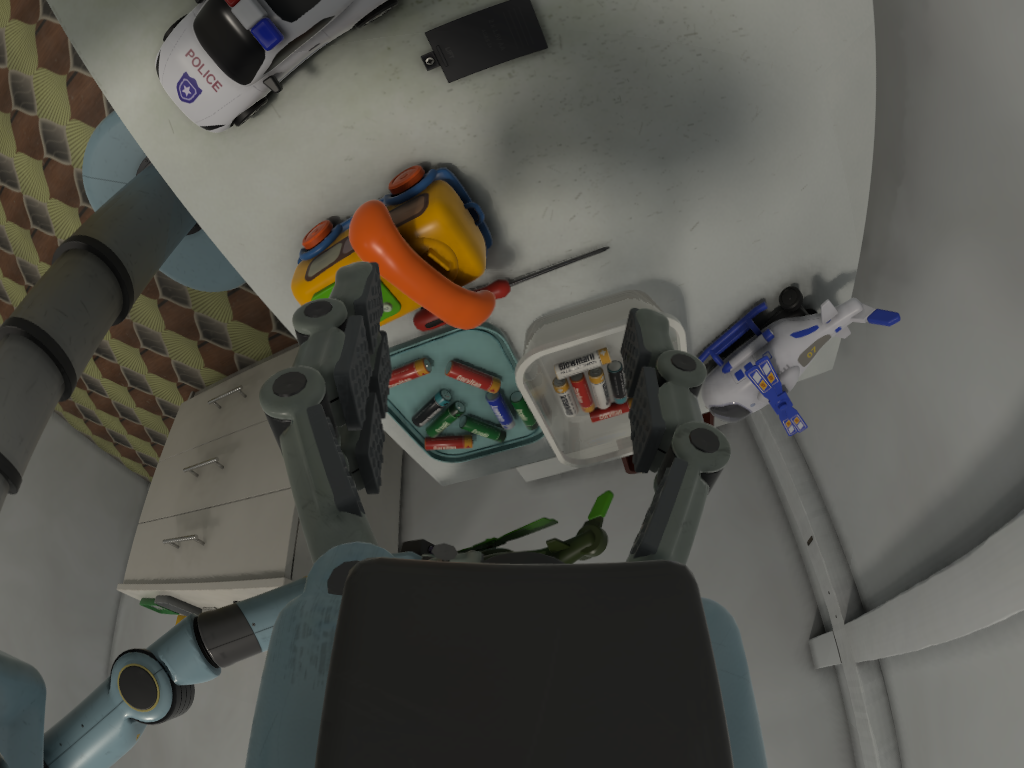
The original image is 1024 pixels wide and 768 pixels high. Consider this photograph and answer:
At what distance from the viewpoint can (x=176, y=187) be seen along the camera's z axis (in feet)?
0.761

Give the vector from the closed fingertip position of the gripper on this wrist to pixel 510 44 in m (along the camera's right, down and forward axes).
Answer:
(0.001, -0.171, 0.056)

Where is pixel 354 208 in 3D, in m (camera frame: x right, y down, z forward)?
(-0.104, -0.116, 0.271)

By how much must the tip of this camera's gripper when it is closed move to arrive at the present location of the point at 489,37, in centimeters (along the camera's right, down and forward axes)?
(-1.0, -17.3, 5.2)

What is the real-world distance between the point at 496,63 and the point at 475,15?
31mm

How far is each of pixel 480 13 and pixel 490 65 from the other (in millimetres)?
32

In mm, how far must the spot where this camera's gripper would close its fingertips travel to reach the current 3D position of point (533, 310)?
213

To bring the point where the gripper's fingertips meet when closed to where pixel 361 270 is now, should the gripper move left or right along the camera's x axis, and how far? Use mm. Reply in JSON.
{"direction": "left", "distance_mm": 42}

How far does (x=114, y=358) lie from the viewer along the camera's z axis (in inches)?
49.05

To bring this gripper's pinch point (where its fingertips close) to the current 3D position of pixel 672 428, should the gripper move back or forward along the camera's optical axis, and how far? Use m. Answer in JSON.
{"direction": "back", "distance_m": 0.041}

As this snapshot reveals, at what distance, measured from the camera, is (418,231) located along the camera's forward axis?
0.761 feet

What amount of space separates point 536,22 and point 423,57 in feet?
0.213

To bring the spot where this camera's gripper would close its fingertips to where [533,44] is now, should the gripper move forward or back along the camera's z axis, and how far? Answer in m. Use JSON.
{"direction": "forward", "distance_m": 0.056}

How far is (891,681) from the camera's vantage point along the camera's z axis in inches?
15.97

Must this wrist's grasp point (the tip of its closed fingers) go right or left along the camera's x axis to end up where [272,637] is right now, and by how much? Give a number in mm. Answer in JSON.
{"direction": "left", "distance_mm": 30}

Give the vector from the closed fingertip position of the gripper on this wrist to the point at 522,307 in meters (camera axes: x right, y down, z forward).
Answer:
(0.010, -0.044, 0.205)

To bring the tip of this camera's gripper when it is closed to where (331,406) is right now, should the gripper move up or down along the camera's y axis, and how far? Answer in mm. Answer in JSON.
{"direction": "down", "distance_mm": 21}

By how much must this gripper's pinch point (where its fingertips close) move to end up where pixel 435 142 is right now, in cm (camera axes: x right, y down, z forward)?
(-4.4, -13.0, 10.0)

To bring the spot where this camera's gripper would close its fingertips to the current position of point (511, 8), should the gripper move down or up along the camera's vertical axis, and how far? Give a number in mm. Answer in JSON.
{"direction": "up", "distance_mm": 185}

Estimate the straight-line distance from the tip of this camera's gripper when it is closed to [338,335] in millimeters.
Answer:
59
